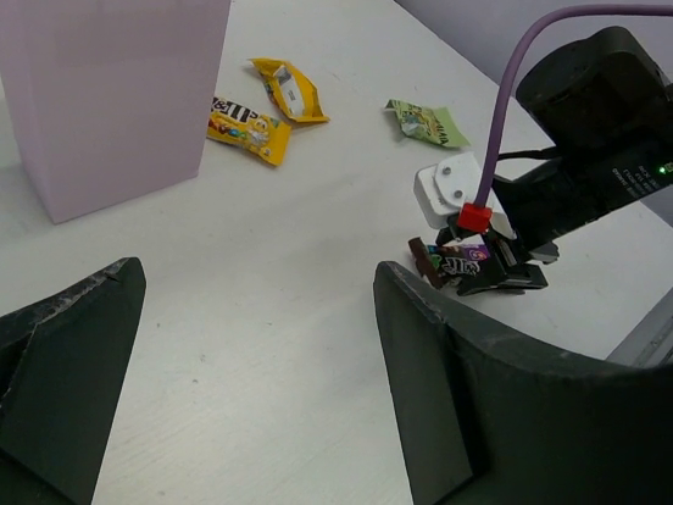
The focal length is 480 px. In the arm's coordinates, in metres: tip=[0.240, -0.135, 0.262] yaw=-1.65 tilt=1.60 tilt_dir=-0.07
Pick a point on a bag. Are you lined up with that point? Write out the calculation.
Bag: pixel (110, 60)
Spot straight below the gripper: (180, 469)
Gap right in the picture ≈ -0.096 m
Gap up in the picture ≈ 0.218 m
Picture right, in the arm's axes = (cos(yaw), sin(yaw)) = (cos(-1.65), sin(-1.65)) = (-0.079, -0.997)
Picture up, in the arm's axes = (-sin(yaw), cos(yaw)) = (0.997, -0.079)
Move = gap right × picture right + gap up × picture up = -0.096 × (-0.079, -0.997) + 0.218 × (0.997, -0.079) = (0.225, 0.078) m
Target = tip + move = (0.240, -0.135) + (0.225, 0.078) = (0.465, -0.057) m
Length of the move = √(0.225² + 0.078²) = 0.238 m
Lined up (within 0.02 m)? 0.238 ≥ 0.02, so no
